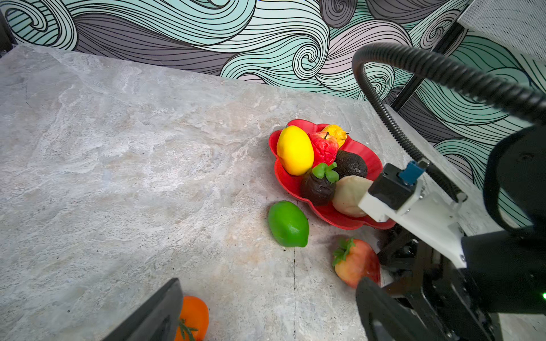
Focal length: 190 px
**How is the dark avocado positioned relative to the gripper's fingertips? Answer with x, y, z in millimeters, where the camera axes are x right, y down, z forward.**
(159, -71, 272)

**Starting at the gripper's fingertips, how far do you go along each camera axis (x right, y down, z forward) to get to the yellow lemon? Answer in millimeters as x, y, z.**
(44, -88, 222)

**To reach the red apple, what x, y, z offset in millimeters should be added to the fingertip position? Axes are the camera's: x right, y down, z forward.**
(101, -101, 258)

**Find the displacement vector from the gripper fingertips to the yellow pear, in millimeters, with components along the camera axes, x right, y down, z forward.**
(136, -132, 298)

